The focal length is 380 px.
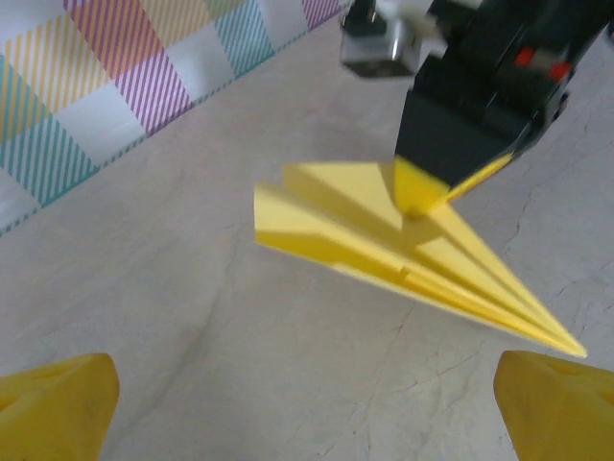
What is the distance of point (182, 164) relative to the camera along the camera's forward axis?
0.472 m

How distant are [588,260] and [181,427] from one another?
307 mm

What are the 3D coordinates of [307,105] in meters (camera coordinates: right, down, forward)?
(0.008, -0.165, 0.492)

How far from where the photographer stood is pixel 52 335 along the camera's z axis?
0.340m

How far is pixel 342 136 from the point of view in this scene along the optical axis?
0.428 meters

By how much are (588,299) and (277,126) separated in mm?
364

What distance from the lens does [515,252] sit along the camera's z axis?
0.281 metres

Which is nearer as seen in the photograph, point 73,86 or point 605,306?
point 605,306

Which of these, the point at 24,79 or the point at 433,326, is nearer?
the point at 433,326

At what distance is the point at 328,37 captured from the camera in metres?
0.614

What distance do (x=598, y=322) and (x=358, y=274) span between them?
0.158m

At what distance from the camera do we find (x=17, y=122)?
0.458 metres

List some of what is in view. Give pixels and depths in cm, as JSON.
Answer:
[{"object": "plane", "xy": [374, 241], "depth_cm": 21.8}]

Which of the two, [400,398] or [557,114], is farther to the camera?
[400,398]

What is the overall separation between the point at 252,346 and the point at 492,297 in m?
0.170

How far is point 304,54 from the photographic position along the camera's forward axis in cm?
59.8

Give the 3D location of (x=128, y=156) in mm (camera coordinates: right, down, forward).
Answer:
(-241, -105, 521)

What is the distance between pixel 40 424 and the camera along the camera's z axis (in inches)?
2.71
